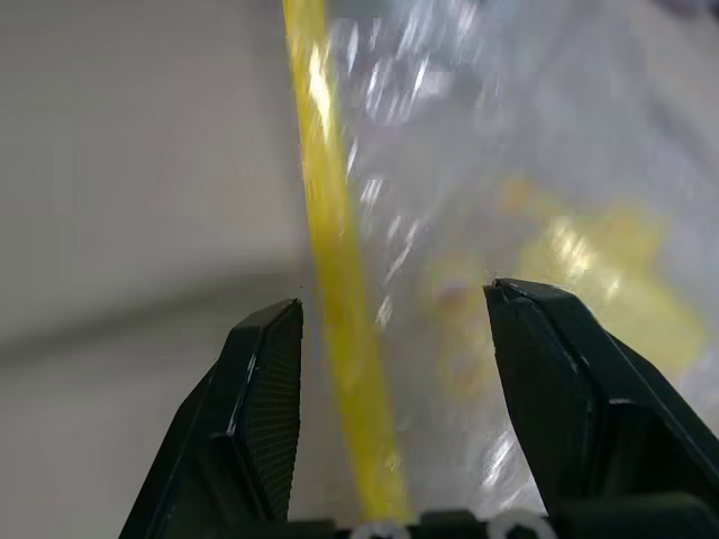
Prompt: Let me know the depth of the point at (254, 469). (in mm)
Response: Somewhere near 65 millimetres.

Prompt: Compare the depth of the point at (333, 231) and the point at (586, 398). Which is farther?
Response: The point at (333, 231) sits farther back.

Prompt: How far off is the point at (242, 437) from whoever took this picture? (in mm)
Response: 62 millimetres or so.

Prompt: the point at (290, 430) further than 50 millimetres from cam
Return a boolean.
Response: True

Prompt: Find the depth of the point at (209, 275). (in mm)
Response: It's about 130 millimetres away.

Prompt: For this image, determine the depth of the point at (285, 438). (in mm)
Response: It's about 81 millimetres away.

